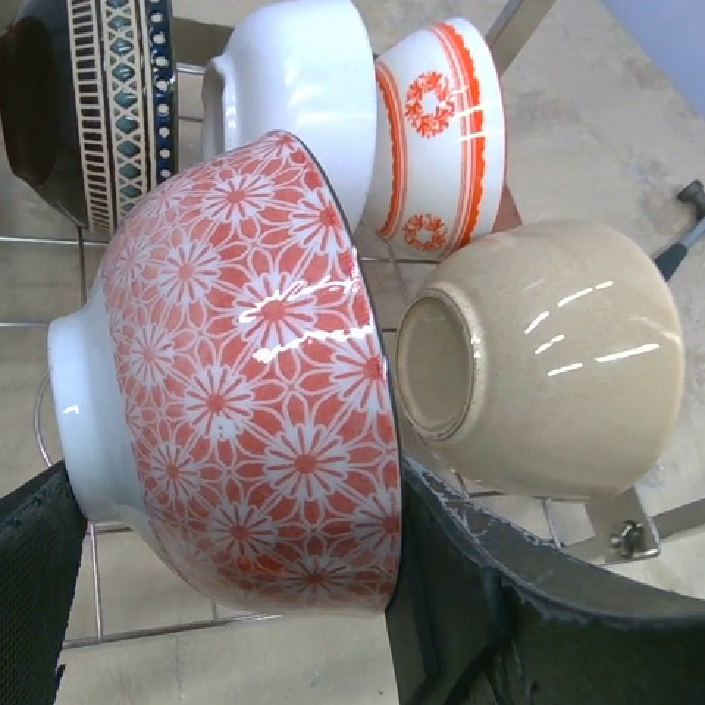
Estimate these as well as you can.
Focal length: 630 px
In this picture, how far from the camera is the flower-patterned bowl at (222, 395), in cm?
10.1 cm
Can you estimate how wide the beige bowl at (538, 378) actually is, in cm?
10.0 cm
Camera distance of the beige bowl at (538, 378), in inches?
8.2 in
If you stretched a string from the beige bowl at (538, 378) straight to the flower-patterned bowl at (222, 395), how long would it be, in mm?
144 mm
